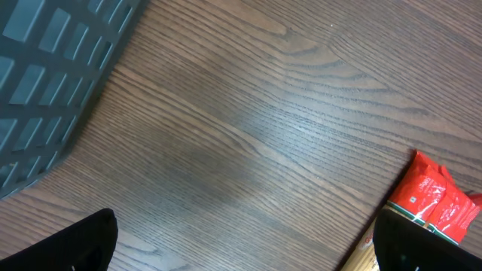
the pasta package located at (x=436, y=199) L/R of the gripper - right
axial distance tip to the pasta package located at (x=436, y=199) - 12.4cm
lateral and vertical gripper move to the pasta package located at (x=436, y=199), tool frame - 20.0cm to the right, 9.6cm down
